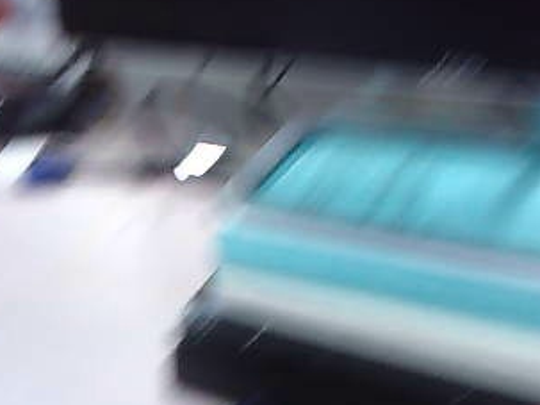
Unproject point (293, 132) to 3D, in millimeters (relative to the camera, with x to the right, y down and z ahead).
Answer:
(16, -49, 575)

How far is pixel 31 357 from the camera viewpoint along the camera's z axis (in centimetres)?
55.5

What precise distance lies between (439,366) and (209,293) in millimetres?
155

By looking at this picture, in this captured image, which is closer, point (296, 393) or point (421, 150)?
point (296, 393)

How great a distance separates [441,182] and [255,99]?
23.0 centimetres

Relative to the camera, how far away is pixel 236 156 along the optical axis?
74.6cm

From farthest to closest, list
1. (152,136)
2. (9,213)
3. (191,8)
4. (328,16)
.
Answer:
(152,136) > (9,213) > (191,8) > (328,16)

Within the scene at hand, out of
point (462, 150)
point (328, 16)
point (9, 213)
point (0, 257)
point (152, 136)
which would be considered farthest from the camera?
point (152, 136)

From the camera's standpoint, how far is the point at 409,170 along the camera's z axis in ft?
1.696

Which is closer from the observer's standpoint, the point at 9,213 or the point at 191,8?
the point at 191,8

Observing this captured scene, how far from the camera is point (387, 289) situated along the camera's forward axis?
0.442 metres

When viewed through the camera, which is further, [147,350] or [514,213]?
[147,350]

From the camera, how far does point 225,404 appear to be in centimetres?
49.2

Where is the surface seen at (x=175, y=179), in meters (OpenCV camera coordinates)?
(-0.086, -0.021, 0.749)

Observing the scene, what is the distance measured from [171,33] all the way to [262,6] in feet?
0.221

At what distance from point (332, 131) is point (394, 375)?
198 mm

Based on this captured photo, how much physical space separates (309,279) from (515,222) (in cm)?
12.2

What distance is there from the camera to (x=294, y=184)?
518mm

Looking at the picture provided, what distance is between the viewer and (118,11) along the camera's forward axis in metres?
0.508

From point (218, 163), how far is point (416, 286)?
348 millimetres

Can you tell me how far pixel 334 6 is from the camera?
0.440 metres

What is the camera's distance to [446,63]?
0.429 meters

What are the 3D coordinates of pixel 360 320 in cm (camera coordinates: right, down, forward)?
(5.1, 6.6, 45.3)
